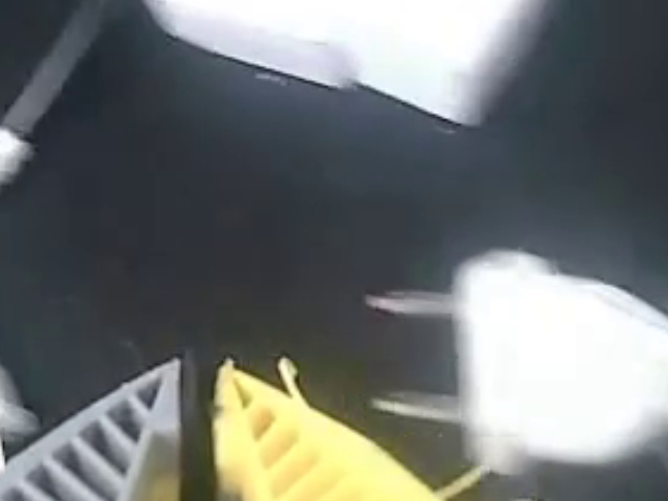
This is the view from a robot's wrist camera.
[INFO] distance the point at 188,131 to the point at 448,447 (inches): 3.8
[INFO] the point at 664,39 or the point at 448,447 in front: point at 448,447
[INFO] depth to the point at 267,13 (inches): 9.3
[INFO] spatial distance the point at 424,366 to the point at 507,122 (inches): 2.4
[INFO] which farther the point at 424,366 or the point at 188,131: point at 188,131
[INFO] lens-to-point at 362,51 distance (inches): 9.0
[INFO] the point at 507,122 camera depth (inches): 9.3
